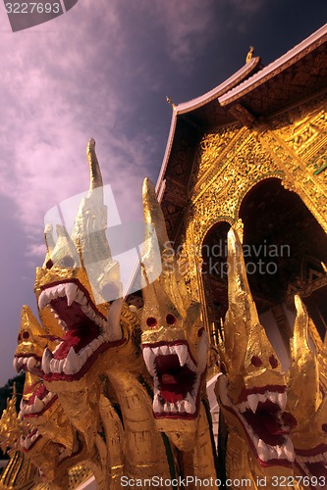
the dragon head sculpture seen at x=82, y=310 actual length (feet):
3.4
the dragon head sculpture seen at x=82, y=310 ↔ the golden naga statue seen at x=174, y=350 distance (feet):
1.1
